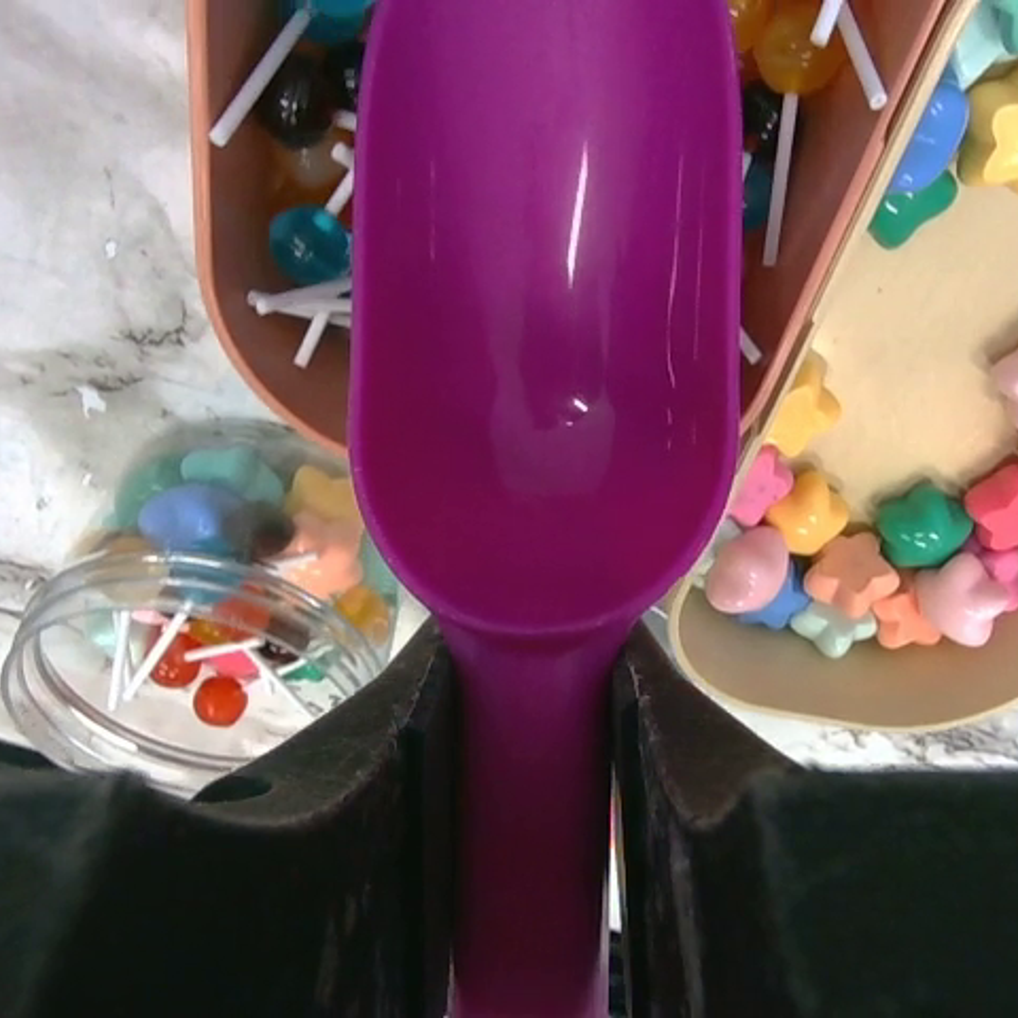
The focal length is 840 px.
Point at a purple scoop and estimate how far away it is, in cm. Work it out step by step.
Position in the image: (543, 391)
Endpoints: (364, 505), (720, 510)
Size in pixels = √((720 − 364)² + (510 − 505)²) = 356 px
Real size ≈ 4.9 cm
Depth = focal length × real size / size in pixels = 840 × 4.9 / 356 = 11.6 cm
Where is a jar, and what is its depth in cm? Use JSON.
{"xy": [223, 603], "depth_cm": 18.1}
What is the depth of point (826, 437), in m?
0.205
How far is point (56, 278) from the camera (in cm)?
18.6
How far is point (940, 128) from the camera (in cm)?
13.2
